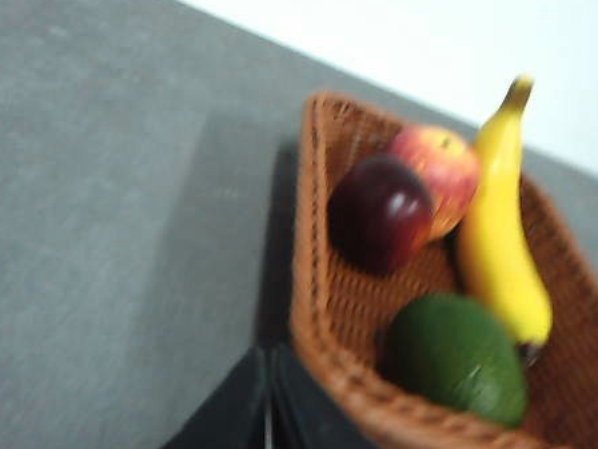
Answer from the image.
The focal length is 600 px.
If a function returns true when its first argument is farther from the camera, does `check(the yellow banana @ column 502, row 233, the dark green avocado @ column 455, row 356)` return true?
yes

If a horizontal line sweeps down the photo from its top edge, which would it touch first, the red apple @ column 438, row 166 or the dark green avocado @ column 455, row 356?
the red apple

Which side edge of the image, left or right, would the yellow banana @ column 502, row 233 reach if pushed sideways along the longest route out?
left

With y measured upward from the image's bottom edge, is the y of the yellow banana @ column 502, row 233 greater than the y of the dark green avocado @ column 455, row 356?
yes

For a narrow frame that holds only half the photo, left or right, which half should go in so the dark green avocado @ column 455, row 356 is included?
right

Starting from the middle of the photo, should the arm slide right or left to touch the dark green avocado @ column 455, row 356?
right

